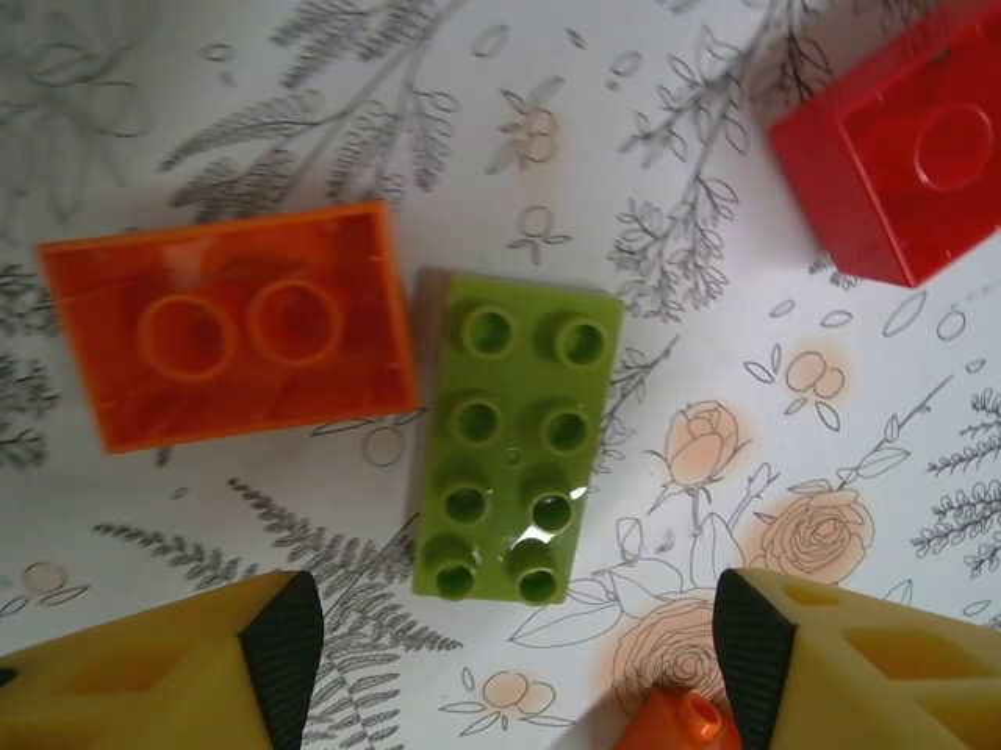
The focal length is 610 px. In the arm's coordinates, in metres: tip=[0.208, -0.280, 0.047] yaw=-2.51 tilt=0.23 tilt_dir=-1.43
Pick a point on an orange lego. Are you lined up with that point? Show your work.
Orange lego: at (235, 321)
Where the gripper would land: (503, 525)
Offset right in the image ≈ -0.040 m
Offset up in the image ≈ 0.043 m
Image right, in the arm's axes = (cos(yaw), sin(yaw)) = (cos(-2.51), sin(-2.51)) = (-0.807, -0.590)
Image up, in the arm's axes = (-sin(yaw), cos(yaw)) = (0.590, -0.807)
Move = offset right × image right + offset up × image up = -0.040 × (-0.807, -0.590) + 0.043 × (0.590, -0.807) = (0.058, -0.011) m
Target = tip + move = (0.208, -0.280) + (0.058, -0.011) = (0.266, -0.291) m
Length of the move = √(0.058² + (-0.011)²) = 0.059 m
Lined up (within 0.02 m)? 0.059 ≥ 0.02, so no
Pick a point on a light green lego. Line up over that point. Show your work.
Light green lego: at (509, 453)
Where the gripper would land: (503, 525)
Offset right in the image ≈ 0.001 m
Offset up in the image ≈ 0.015 m
Image right, in the arm's axes = (cos(yaw), sin(yaw)) = (cos(-2.51), sin(-2.51)) = (-0.807, -0.590)
Image up, in the arm's axes = (-sin(yaw), cos(yaw)) = (0.590, -0.807)
Move = offset right × image right + offset up × image up = 0.001 × (-0.807, -0.590) + 0.015 × (0.590, -0.807) = (0.008, -0.013) m
Target = tip + move = (0.208, -0.280) + (0.008, -0.013) = (0.216, -0.293) m
Length of the move = √(0.008² + (-0.013)²) = 0.015 m
Already lined up (within 0.02 m)? 0.015 < 0.02, so yes
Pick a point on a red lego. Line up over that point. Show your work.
Red lego: at (900, 149)
Where the gripper would land: (503, 525)
Offset right in the image ≈ 0.061 m
Offset up in the image ≈ 0.066 m
Image right, in the arm's axes = (cos(yaw), sin(yaw)) = (cos(-2.51), sin(-2.51)) = (-0.807, -0.590)
Image up, in the arm's axes = (-sin(yaw), cos(yaw)) = (0.590, -0.807)
Move = offset right × image right + offset up × image up = 0.061 × (-0.807, -0.590) + 0.066 × (0.590, -0.807) = (-0.010, -0.089) m
Target = tip + move = (0.208, -0.280) + (-0.010, -0.089) = (0.198, -0.369) m
Length of the move = √((-0.010)² + (-0.089)²) = 0.090 m
Already lined up (within 0.02 m)? 0.090 ≥ 0.02, so no
